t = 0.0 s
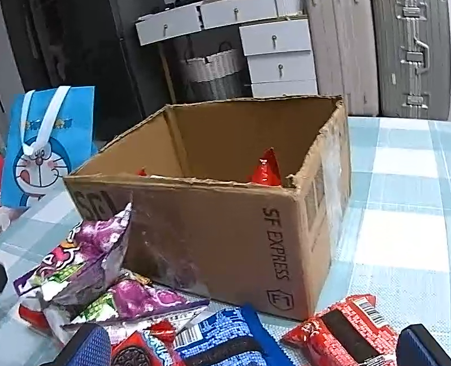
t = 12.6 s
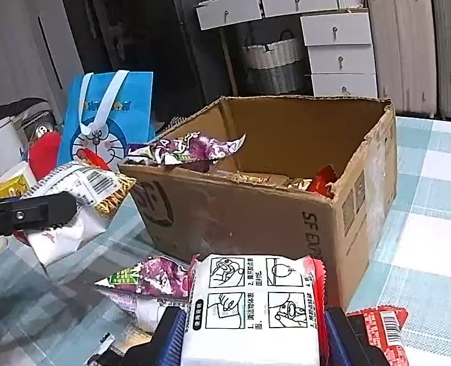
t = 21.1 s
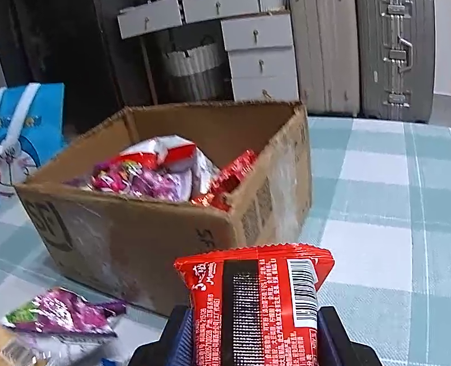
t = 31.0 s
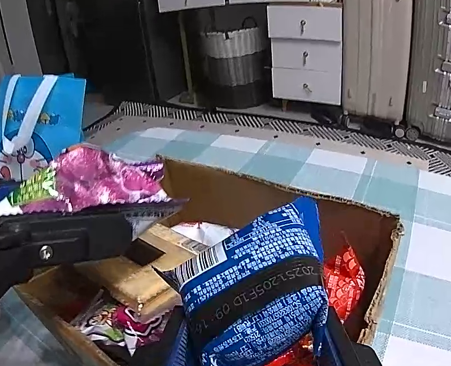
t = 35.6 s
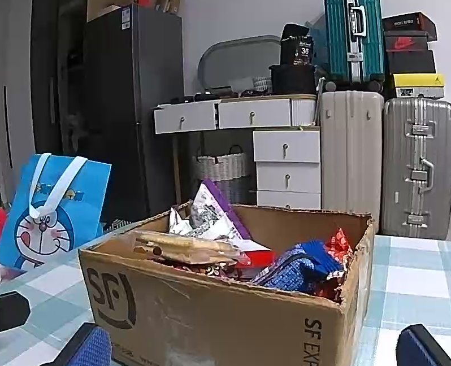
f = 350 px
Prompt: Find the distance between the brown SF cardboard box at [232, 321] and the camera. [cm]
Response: 19.8

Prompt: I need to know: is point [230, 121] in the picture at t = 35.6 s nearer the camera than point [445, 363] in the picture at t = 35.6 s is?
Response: nope

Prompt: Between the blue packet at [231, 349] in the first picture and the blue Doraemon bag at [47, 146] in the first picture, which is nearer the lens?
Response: blue packet

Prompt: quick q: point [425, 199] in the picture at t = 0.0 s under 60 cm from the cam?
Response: yep

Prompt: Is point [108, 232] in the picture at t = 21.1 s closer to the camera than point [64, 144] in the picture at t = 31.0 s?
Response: yep

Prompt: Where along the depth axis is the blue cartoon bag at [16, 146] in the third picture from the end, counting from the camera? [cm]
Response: 66.7

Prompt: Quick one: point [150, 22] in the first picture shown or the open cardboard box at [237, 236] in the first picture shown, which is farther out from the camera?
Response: point [150, 22] in the first picture shown

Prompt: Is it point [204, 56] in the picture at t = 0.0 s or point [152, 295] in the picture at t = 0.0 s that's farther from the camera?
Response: point [204, 56] in the picture at t = 0.0 s

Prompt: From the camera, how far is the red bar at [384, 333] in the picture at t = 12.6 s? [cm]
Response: 19.1

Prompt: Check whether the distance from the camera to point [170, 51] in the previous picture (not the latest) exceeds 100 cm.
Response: yep

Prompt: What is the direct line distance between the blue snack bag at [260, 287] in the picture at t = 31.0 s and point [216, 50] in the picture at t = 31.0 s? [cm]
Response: 203.8

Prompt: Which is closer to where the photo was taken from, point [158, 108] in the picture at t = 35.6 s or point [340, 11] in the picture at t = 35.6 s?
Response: point [340, 11] in the picture at t = 35.6 s

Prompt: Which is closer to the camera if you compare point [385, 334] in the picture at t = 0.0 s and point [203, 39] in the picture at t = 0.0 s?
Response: point [385, 334] in the picture at t = 0.0 s

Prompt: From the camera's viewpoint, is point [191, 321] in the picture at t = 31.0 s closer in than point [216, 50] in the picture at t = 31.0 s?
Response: yep

